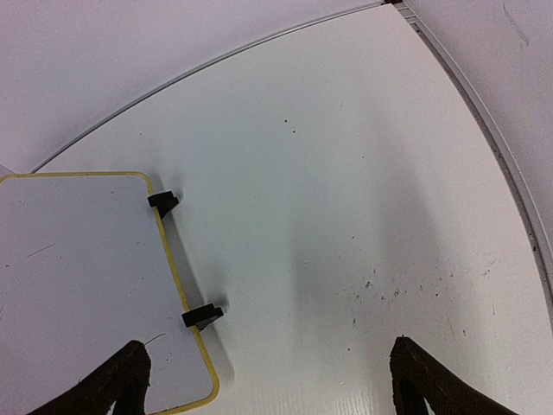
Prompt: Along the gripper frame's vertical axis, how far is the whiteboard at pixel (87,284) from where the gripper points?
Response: Move the gripper 80 mm down.

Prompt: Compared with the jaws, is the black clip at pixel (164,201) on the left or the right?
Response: Left.

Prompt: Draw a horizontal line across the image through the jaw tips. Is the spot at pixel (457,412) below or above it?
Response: In the image, the spot at pixel (457,412) is below the jaw tips.

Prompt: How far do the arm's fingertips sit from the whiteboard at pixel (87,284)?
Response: The gap is 223 mm.

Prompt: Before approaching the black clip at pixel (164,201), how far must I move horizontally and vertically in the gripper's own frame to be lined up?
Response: Move the gripper 133 mm left and 62 mm down.

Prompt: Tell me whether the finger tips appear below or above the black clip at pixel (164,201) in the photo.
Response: The finger tips appear below the black clip at pixel (164,201) in the photo.

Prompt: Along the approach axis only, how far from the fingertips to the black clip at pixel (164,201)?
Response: Roughly 260 mm ahead of the tips.

